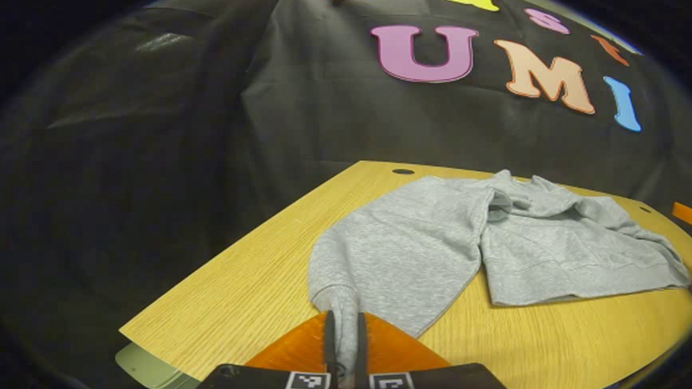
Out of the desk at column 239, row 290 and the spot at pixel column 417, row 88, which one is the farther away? The spot at pixel column 417, row 88
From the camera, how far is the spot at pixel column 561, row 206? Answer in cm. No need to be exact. 31 centimetres
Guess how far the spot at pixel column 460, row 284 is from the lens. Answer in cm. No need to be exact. 18 centimetres
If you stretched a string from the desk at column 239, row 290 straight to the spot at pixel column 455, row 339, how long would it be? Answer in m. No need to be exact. 0.18 metres
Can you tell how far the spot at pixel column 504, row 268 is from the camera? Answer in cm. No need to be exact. 19 centimetres
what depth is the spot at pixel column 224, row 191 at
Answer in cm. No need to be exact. 73 centimetres
